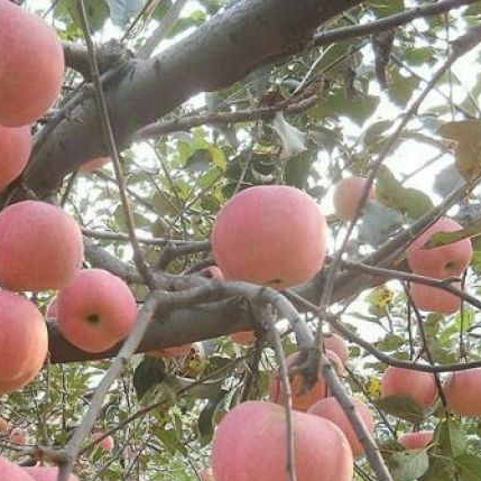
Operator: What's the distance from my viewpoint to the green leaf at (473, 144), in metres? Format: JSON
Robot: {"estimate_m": 0.945}
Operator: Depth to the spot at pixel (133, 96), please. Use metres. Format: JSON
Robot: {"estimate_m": 0.943}
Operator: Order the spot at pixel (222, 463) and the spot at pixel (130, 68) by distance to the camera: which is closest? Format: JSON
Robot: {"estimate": "spot at pixel (222, 463)"}
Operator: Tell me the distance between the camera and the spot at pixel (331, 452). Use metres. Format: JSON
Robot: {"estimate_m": 0.773}
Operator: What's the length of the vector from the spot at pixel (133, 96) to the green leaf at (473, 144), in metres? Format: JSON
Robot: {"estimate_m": 0.263}
